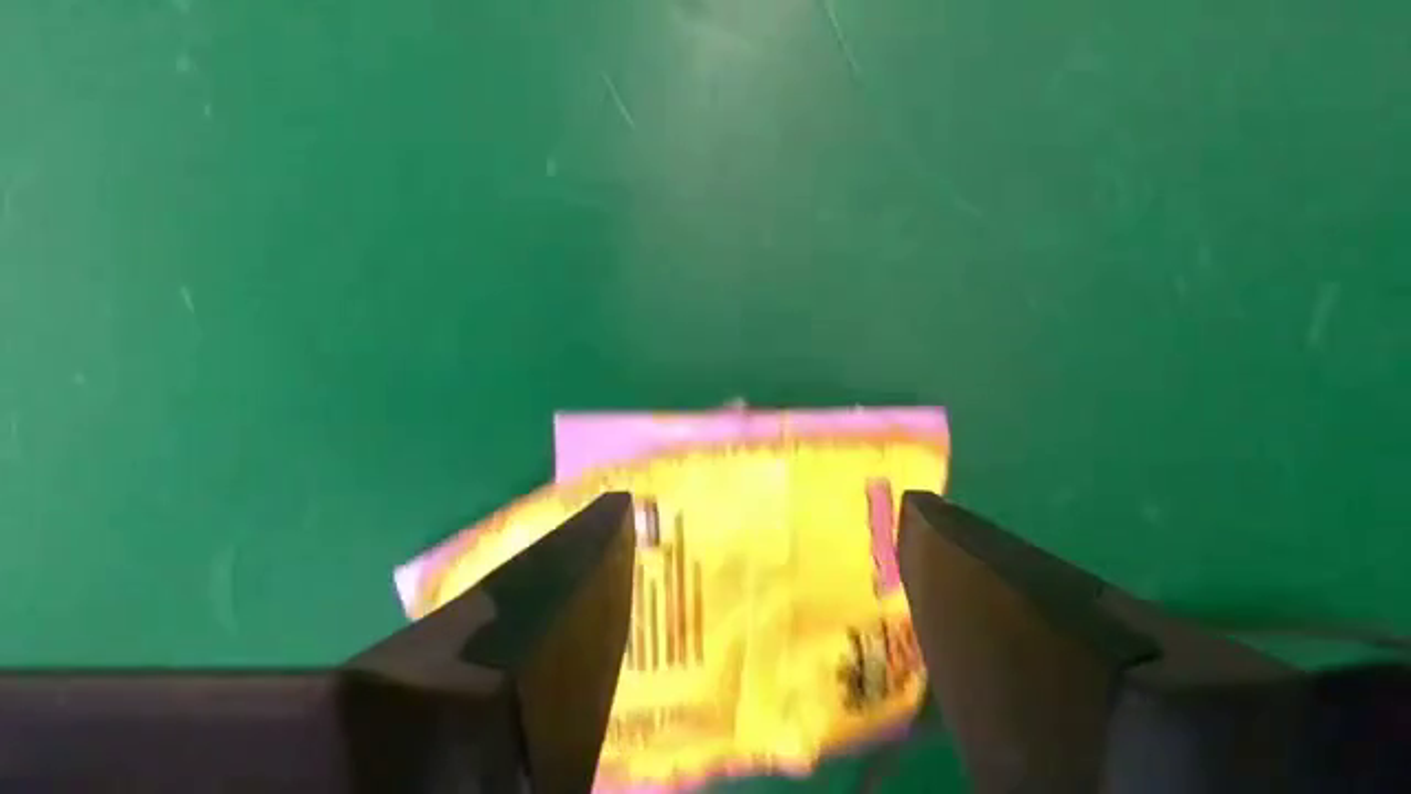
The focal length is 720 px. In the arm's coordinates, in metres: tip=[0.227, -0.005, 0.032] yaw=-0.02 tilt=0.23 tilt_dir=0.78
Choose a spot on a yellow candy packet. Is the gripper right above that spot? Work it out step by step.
Yellow candy packet: pixel (739, 578)
Spot straight below the gripper: (739, 476)
Gap right in the picture ≈ 0.000 m
Gap up in the picture ≈ -0.021 m
Picture right, in the arm's axes = (cos(yaw), sin(yaw)) = (cos(-0.02), sin(-0.02)) = (1.000, -0.020)
Picture up, in the arm's axes = (-sin(yaw), cos(yaw)) = (0.020, 1.000)
Move = gap right × picture right + gap up × picture up = 0.000 × (1.000, -0.020) + (-0.021) × (0.020, 1.000) = (0.000, -0.021) m
Goal = tip + move = (0.227, -0.005) + (0.000, -0.021) = (0.227, -0.026) m
Distance to move = √(0.000² + (-0.021)²) = 0.021 m
Lined up (within 0.02 m)? 0.021 ≥ 0.02, so no
